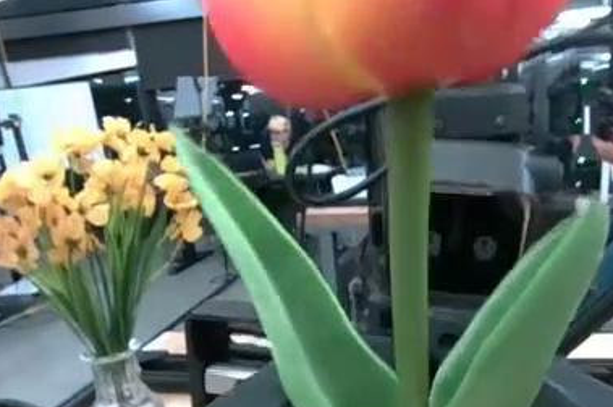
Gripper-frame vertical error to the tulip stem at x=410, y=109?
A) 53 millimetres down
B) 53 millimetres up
B) 53 millimetres up

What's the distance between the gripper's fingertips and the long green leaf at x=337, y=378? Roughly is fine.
30 millimetres.

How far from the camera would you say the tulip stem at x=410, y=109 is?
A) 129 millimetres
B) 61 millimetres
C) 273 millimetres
B) 61 millimetres

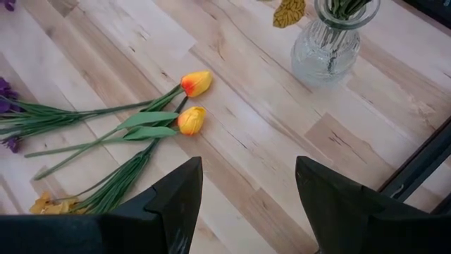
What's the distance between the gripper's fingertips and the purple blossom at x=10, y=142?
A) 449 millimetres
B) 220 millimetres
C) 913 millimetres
A) 449 millimetres

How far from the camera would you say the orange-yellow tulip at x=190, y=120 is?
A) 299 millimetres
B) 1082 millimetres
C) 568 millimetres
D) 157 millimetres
A) 299 millimetres

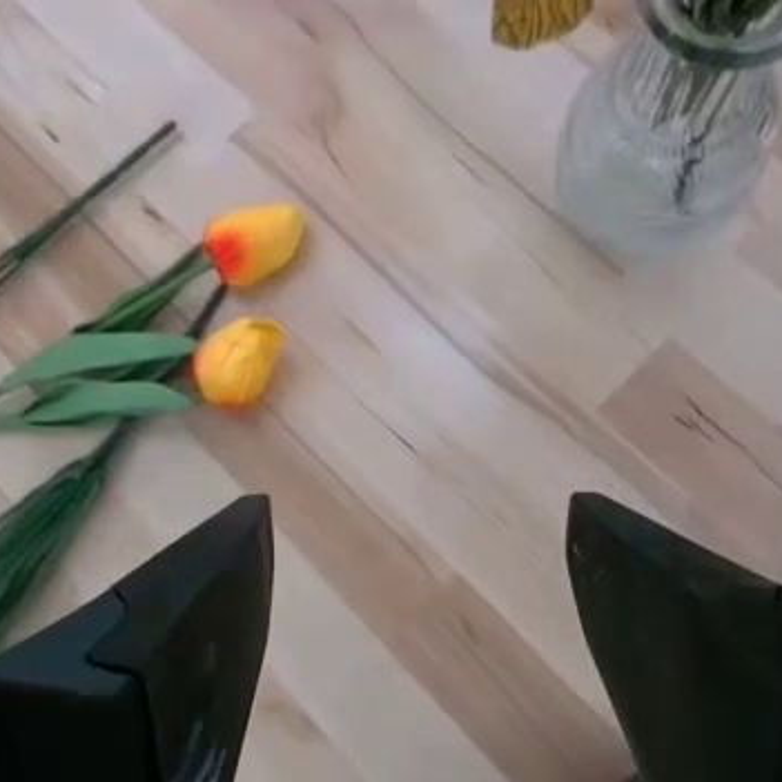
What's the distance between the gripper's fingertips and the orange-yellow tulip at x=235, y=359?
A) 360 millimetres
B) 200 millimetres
B) 200 millimetres

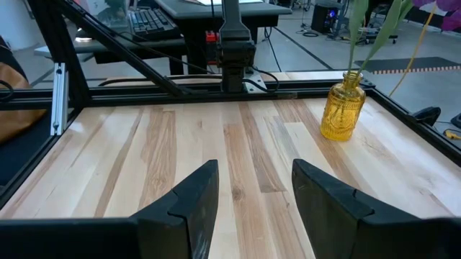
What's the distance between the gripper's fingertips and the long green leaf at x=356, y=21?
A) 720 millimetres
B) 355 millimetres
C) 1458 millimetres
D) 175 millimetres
B) 355 millimetres

